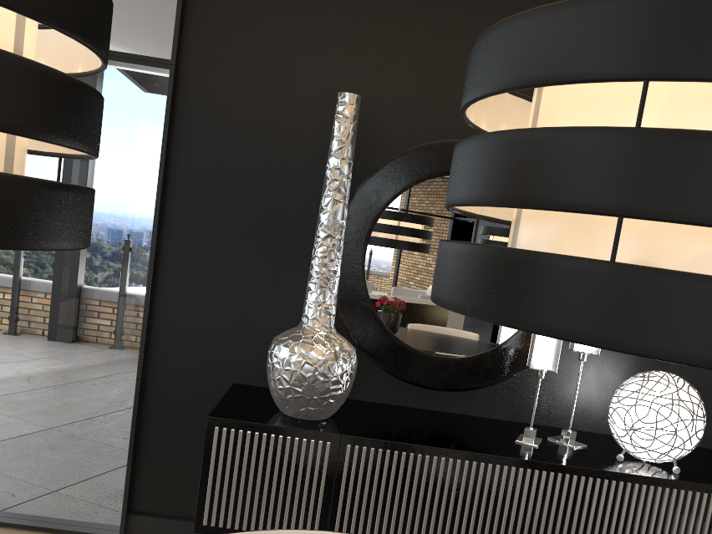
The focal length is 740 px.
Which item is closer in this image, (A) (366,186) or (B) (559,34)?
(B) (559,34)

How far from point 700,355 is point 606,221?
0.51 feet

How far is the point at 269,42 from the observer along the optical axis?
123 inches

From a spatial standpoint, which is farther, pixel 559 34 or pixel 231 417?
pixel 231 417

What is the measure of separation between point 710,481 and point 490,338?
102 cm

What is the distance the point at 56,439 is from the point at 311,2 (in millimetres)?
2137

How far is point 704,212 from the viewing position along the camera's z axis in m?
0.51

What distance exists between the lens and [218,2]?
10.2ft

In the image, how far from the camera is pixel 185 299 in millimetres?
3159

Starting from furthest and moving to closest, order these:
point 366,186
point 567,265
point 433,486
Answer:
point 366,186 → point 433,486 → point 567,265

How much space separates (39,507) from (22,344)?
0.73 meters

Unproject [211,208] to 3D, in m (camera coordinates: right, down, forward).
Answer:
(-0.61, -0.24, 3.14)

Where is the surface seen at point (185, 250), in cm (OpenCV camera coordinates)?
(-72, -7, 315)

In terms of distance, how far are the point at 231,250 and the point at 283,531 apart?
68.0 inches

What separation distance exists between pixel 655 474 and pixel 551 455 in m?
0.38

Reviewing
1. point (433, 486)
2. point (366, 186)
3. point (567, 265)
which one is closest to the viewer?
point (567, 265)

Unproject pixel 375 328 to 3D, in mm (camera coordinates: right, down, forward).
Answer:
(84, 265, 3148)

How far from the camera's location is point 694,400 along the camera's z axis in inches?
105

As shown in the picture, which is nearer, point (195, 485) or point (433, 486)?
point (433, 486)

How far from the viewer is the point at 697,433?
8.71 ft

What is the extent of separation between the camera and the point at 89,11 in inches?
28.4

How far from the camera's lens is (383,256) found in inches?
124

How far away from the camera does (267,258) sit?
3155 millimetres
